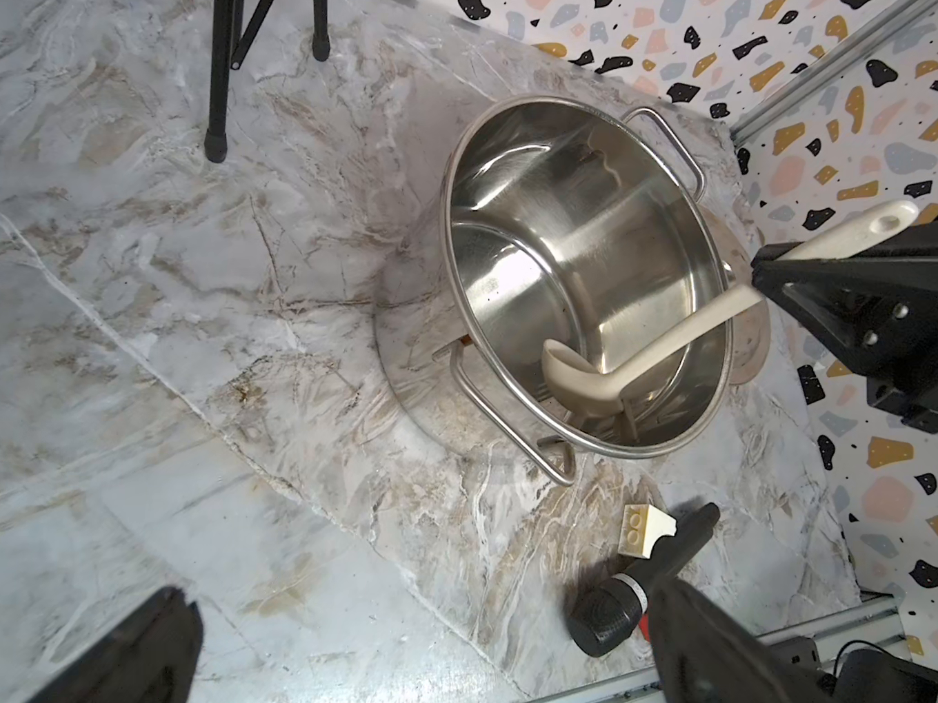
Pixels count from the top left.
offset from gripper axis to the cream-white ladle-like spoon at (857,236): right by 22 cm / up by 3 cm
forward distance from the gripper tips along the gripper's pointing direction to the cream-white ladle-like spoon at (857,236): 17 cm
